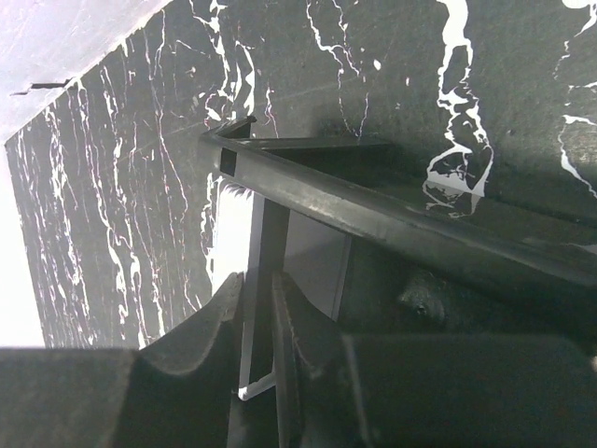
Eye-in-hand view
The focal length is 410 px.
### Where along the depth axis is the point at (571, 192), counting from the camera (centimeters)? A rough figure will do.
13 cm

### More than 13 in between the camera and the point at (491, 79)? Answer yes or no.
no

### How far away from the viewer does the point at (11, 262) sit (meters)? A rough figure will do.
0.68 m

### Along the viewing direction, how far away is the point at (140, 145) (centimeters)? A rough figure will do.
31 cm

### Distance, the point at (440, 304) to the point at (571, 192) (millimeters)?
54 mm

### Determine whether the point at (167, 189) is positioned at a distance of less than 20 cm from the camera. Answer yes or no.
no

